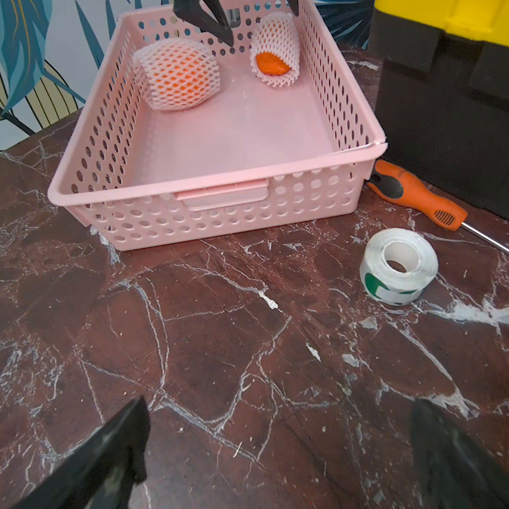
Give the along-axis distance from the fingertip plane to the orange-handled screwdriver.
a: 20.2 cm b: 44.5 cm

a

Tell me how much farther the gripper must advance to line up with the tape roll.
a: 11.8 cm b: 16.6 cm

a

Please report the left/right offset of the tape roll from the gripper.
a: 8.5 cm left b: 8.5 cm right

b

Move the end effector until it points at the pink basket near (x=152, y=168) — how far in each direction, sideways and vertical?
a: 15.1 cm right, 1.7 cm up b: 15.1 cm left, 1.7 cm up

b

How much left-right adjustment before the fingers are lined up with the orange-handled screwdriver?
a: 11.1 cm left b: 11.1 cm right

b

Give the up/down error between the gripper's forward axis and the orange-handled screwdriver, measured in the wrist camera view.

1.9 cm up.

